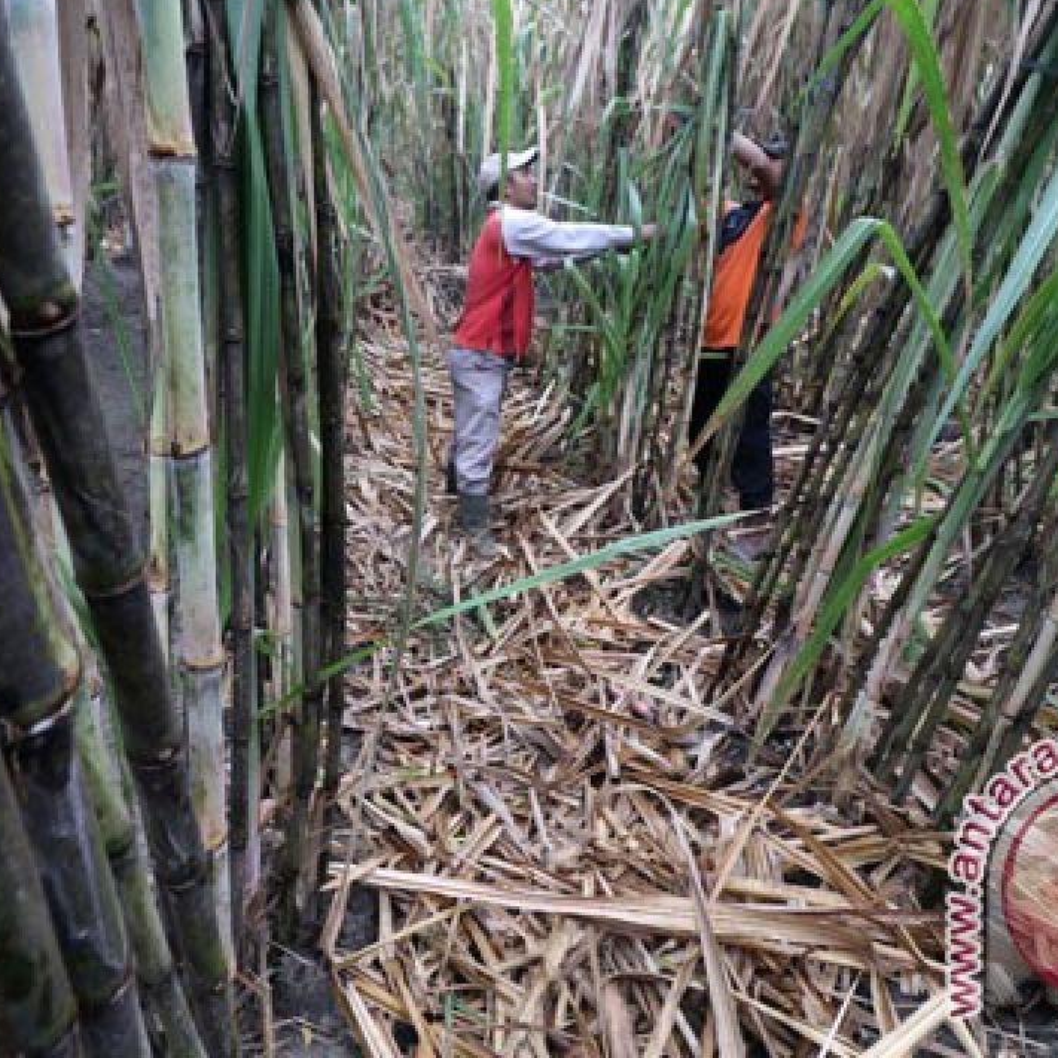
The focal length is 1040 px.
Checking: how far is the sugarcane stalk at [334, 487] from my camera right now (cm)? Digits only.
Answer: 210.6
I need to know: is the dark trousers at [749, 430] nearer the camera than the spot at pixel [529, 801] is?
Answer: no
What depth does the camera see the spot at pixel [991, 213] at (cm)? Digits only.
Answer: 242.7
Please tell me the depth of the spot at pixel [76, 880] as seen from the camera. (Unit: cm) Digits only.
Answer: 122.8
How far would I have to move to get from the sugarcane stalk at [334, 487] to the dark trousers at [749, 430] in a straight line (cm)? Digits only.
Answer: 311.8
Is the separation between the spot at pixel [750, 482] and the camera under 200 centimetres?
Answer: no
